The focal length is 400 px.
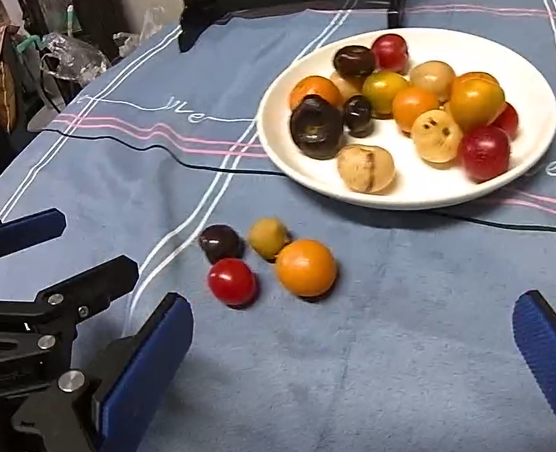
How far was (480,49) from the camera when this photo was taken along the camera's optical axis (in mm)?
328

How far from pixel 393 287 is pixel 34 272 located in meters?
0.333

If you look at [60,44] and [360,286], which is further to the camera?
[60,44]

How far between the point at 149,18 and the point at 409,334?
1.334 m

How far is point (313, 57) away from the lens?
1.260ft

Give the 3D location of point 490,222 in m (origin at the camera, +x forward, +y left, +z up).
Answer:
(0.236, -0.140, 0.000)

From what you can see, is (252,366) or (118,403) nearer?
(118,403)

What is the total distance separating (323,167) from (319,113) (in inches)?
1.69

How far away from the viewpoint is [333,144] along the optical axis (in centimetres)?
30.4

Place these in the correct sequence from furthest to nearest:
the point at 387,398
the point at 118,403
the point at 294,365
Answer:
the point at 294,365 > the point at 387,398 > the point at 118,403

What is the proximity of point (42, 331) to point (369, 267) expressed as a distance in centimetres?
19.2

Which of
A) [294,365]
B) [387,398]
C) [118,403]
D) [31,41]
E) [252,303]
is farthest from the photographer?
[31,41]

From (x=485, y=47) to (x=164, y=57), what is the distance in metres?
0.471

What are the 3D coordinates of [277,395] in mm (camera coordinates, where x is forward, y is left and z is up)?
(213, 4, -97)

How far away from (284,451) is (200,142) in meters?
0.299

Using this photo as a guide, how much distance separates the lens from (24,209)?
419 mm

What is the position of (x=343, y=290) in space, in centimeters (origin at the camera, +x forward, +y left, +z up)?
(24.4, -4.0, -4.1)

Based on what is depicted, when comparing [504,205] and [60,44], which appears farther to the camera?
[60,44]

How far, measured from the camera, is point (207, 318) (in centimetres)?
26.1

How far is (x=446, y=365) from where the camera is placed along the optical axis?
7.56 inches

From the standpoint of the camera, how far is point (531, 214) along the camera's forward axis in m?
0.227

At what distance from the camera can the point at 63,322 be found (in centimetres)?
13.4

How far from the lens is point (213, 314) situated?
0.857 feet
